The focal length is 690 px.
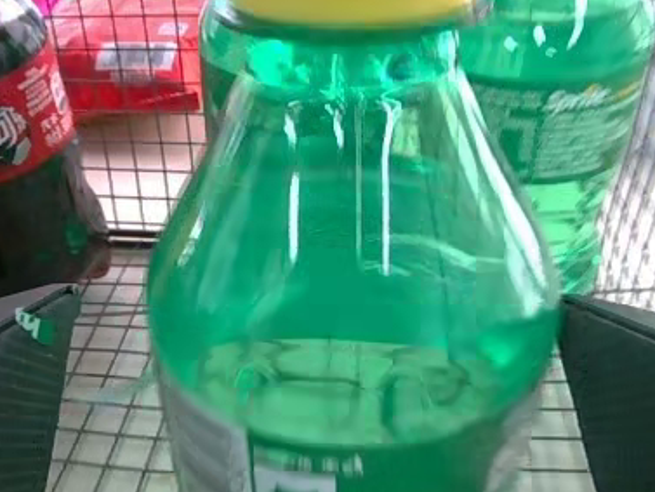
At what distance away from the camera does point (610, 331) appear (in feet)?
0.29

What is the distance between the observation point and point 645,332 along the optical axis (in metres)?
0.08

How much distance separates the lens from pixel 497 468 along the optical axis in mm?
99

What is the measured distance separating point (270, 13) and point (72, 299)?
0.05 metres

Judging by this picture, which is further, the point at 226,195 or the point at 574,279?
the point at 574,279

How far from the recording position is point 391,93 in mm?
76

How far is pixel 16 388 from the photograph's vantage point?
0.07m

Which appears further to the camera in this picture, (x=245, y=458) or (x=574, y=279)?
(x=574, y=279)

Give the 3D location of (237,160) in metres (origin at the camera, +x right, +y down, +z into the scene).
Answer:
(-0.011, -0.010, 0.084)

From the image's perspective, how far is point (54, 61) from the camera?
8.75 inches

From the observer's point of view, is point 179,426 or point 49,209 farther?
point 49,209

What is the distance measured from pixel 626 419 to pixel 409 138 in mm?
42

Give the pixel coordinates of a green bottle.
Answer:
[358,381]

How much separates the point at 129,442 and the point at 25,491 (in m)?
0.15

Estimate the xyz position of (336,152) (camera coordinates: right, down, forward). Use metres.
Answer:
(0.001, -0.010, 0.078)

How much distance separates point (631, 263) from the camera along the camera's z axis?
0.27m

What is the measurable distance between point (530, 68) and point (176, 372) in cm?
13.3

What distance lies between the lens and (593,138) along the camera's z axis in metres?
0.20
